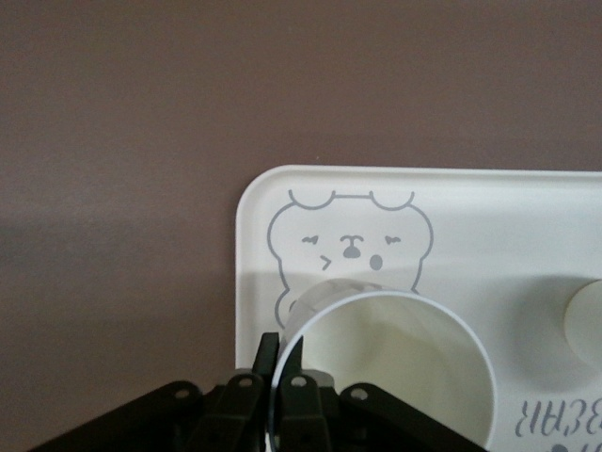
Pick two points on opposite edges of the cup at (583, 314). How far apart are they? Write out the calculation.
Actual span: about 4.5 cm
Edges: (583, 287), (583, 361)
Span in the image = 361 - 287 = 74 px
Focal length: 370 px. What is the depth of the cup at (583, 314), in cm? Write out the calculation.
Depth = focal length * actual span / span in the image = 370 * 4.5 / 74 = 22.5 cm
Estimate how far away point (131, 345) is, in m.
0.222
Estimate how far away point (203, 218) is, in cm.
22.4
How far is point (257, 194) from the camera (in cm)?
21.8
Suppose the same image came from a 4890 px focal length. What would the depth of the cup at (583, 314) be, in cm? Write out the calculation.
Depth = focal length * actual span / span in the image = 4890 * 4.5 / 74 = 297.4 cm
